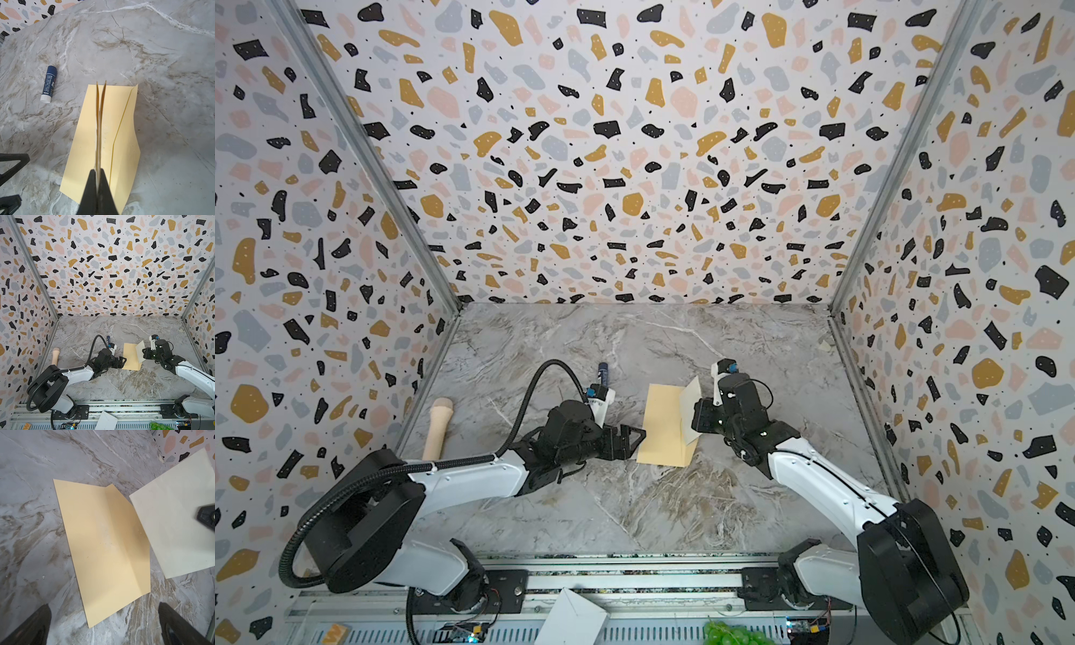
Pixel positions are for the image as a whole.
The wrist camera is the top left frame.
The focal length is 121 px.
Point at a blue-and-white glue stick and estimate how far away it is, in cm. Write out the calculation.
Pixel: (48, 85)
Opposite edges: (45, 103), (53, 66)
Apparent size = sqrt((53 - 45)**2 + (103 - 66)**2) = 38 px
Real size ~ 10.2 cm
Distance = focal length * real size / apparent size = 121 * 10.2 / 38 = 32.5 cm
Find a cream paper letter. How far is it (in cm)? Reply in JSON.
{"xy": [87, 140], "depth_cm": 24.8}
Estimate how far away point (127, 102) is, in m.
0.233
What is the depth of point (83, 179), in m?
0.227
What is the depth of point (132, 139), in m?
0.210
